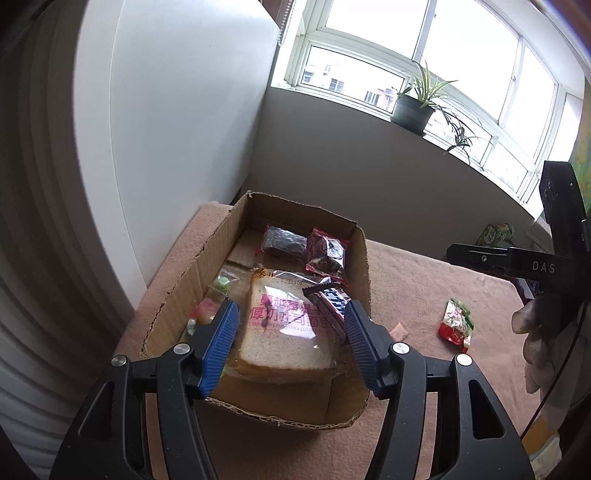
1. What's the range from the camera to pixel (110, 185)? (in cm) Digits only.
13.1
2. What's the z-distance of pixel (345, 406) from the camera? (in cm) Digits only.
15.0
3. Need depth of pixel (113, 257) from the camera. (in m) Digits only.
0.152
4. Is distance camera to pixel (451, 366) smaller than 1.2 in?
No
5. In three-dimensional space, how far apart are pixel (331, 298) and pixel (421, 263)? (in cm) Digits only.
28.5
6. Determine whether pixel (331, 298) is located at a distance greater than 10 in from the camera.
No
